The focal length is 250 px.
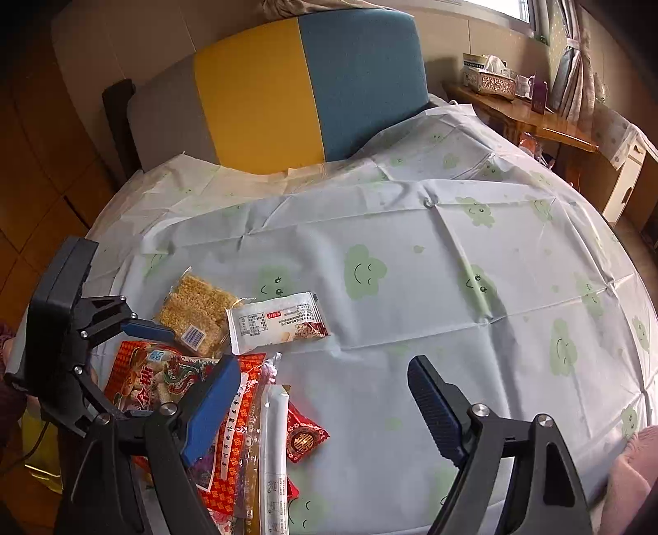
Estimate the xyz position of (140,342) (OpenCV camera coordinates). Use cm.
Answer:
(-21.1, 6.3, 23.0)

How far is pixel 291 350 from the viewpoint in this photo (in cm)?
22.7

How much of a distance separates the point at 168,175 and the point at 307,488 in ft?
2.697

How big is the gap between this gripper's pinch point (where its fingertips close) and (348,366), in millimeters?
90

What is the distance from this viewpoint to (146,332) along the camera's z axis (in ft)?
0.662

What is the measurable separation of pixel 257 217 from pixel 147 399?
0.273 meters

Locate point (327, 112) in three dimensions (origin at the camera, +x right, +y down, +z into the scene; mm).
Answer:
(13, -558, 665)

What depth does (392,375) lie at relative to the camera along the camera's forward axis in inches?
7.83

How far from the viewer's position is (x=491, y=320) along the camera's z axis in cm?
20.5

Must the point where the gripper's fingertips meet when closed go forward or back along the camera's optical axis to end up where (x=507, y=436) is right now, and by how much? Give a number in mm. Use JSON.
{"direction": "back", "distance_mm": 76}

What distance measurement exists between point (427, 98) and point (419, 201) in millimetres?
625

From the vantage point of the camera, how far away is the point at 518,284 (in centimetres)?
21.7

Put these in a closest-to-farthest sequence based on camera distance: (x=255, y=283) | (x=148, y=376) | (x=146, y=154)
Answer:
(x=148, y=376)
(x=255, y=283)
(x=146, y=154)

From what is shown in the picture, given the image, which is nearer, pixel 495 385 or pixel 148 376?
pixel 495 385

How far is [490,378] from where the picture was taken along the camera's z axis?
0.176 meters

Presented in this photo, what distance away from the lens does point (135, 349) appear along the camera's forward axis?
0.732ft

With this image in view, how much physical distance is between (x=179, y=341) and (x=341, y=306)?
170mm

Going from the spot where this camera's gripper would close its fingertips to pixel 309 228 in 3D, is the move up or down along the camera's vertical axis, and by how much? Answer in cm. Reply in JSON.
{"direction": "up", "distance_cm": 11.0}

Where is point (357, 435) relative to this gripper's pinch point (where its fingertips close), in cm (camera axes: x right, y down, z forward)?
(2.6, 8.1, 4.5)

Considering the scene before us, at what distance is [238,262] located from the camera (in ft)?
0.983

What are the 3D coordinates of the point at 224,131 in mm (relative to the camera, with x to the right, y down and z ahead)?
(-342, -539, 703)

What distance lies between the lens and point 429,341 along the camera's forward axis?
209mm

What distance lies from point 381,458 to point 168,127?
108.7cm

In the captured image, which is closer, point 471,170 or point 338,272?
point 338,272

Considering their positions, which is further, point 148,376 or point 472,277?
point 472,277

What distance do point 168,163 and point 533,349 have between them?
1005 millimetres

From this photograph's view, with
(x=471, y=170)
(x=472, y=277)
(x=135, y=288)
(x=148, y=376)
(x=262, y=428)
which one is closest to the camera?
(x=262, y=428)
